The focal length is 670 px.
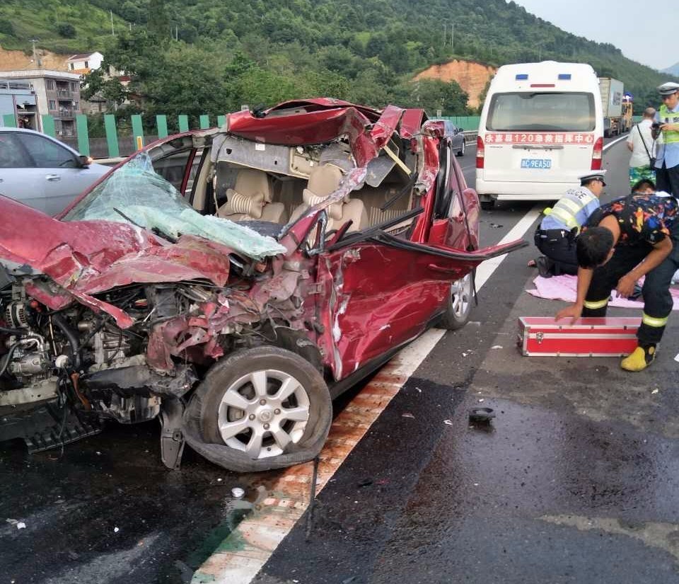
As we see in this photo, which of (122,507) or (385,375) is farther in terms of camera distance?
(385,375)

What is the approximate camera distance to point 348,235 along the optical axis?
3.69m

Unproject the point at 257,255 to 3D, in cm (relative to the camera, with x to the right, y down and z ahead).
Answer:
(-40, -18, 330)

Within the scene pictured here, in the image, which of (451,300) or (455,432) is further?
(451,300)

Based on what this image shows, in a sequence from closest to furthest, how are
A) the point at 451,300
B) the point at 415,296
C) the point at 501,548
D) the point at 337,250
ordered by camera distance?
1. the point at 501,548
2. the point at 337,250
3. the point at 415,296
4. the point at 451,300

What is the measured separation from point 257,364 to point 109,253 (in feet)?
3.01

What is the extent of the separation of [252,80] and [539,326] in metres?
41.4

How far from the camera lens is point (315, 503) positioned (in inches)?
124

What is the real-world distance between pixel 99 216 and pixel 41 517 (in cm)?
175

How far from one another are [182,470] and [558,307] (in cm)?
405

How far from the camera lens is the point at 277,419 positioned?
3.38 metres

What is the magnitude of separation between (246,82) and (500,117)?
3441cm

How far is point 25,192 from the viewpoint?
26.4ft

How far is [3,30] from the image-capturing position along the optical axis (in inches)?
3105

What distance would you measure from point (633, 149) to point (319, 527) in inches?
360

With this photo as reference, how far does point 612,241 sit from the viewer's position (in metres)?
4.38

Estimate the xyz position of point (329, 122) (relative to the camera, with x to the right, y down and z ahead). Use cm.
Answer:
(-7, -117, 465)

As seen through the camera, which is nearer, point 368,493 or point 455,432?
point 368,493

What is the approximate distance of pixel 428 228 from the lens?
4.65m

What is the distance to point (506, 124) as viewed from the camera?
11023 mm

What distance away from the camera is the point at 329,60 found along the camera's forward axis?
75.2m

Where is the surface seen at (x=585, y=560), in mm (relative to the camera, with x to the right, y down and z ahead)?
(996, 1089, 2734)

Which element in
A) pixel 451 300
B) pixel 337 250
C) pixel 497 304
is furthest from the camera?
pixel 497 304
